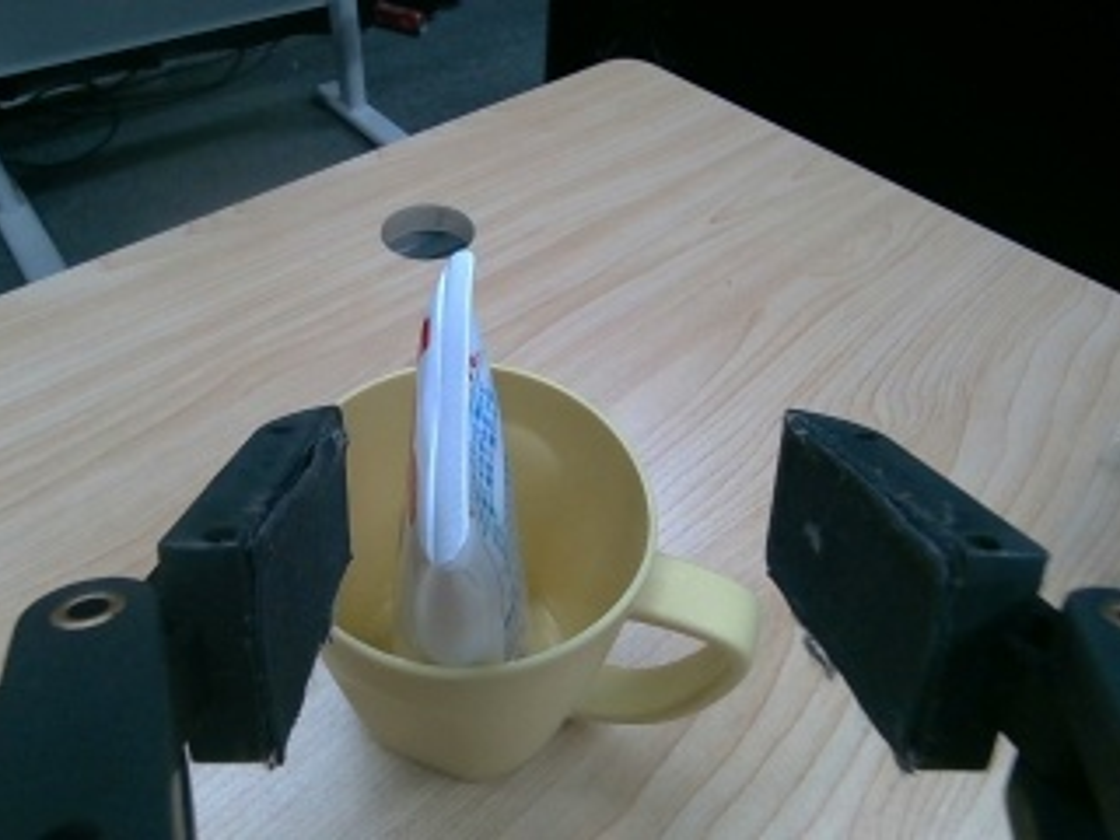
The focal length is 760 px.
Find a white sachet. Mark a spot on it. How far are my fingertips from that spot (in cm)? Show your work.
Where the fingertips would meet: at (551, 471), depth ≈ 11.4 cm
White sachet: at (453, 474), depth ≈ 10.7 cm
Ahead = object depth - fingertip depth = 10.7 - 11.4 = -0.7 cm
Right of the fingertips ≈ -1.4 cm
Down from the fingertips ≈ 0.0 cm
Straight-line distance = √(ahead² + right² + down²) = √((-0.7)² + (-1.4)² + 0.0²) = 1.6 cm
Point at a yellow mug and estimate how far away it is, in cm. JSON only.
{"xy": [593, 530], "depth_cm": 20.6}
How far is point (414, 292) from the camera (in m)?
0.373
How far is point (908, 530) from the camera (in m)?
0.073
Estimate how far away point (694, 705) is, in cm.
19.3
